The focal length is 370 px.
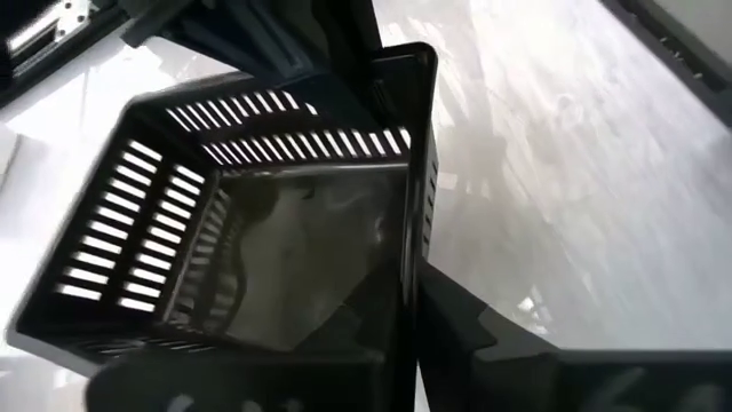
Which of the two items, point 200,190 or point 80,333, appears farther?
point 200,190

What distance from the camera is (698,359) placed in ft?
0.115

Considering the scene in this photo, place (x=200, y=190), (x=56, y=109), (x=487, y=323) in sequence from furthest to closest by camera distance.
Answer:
1. (x=56, y=109)
2. (x=200, y=190)
3. (x=487, y=323)

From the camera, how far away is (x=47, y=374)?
28.2 centimetres

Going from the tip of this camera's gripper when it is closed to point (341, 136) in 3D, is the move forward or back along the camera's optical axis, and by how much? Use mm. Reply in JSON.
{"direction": "forward", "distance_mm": 73}

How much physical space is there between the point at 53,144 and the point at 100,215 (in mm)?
349

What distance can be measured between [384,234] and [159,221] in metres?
0.129

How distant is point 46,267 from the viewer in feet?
0.552

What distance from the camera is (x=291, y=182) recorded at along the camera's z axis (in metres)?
0.208

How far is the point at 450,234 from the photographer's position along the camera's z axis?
226 millimetres

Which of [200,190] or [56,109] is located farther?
[56,109]

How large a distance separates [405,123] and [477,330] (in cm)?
11.2

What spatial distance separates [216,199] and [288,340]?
98mm

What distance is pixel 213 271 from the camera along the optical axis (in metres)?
0.206

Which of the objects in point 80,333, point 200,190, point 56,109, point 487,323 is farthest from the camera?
point 56,109

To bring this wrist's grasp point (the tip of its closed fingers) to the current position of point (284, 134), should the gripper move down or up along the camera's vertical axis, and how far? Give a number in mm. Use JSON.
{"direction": "up", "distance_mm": 57}

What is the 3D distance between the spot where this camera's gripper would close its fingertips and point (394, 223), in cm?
7.0

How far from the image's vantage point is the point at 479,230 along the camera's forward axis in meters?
0.221

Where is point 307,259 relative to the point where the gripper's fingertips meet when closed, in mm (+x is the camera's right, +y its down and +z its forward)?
(-42, 6, 79)

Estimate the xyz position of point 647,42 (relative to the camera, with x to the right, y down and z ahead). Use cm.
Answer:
(18.1, -10.8, 23.8)

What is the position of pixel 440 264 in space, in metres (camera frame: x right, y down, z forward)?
(0.043, 0.033, 0.221)

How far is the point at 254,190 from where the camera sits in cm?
21.5

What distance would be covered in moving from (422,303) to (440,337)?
0.041 feet

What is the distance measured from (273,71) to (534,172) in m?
0.168

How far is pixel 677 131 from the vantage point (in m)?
0.206

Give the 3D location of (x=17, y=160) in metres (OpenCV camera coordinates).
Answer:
(-0.424, -0.059, 0.442)

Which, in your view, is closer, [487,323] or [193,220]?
[487,323]
